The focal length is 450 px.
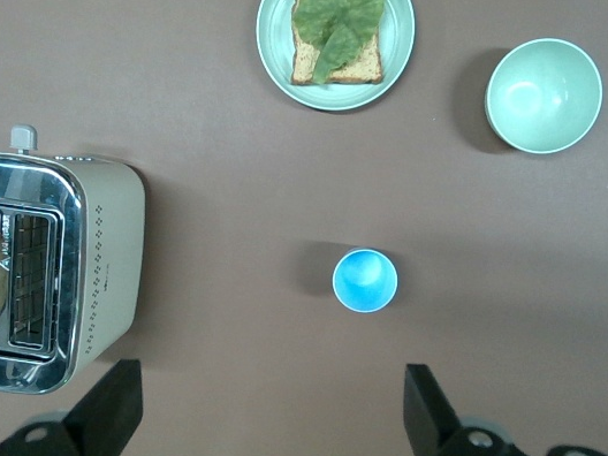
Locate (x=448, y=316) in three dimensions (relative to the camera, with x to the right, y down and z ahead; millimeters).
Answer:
(201, 122, 623)

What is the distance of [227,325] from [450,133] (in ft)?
1.332

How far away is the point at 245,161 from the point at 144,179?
0.144 meters

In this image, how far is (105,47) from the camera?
1.948 feet

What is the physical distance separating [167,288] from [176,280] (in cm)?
1.8

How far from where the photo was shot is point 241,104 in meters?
0.597

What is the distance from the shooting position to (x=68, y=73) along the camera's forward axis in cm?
60.0

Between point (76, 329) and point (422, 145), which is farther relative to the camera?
point (422, 145)

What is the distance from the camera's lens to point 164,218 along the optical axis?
2.037 ft

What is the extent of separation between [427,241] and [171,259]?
358 millimetres

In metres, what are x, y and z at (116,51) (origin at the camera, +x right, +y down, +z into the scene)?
(-0.253, -0.239, 0.594)

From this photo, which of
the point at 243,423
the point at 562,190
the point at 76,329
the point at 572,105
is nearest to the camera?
the point at 76,329

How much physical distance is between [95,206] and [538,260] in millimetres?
562

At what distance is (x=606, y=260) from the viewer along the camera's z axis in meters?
0.604

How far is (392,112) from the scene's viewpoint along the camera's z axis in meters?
0.590

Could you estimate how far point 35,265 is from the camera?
475mm

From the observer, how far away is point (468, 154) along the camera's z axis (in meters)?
0.594

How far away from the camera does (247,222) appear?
617 millimetres

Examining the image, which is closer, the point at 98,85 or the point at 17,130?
the point at 17,130

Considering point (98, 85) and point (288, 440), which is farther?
point (288, 440)

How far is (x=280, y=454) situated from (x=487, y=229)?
44.0 cm

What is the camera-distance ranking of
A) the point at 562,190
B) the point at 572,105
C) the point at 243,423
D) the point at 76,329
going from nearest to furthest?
the point at 76,329 → the point at 572,105 → the point at 562,190 → the point at 243,423

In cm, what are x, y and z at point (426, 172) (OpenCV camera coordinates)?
(16.5, -7.5, 59.9)
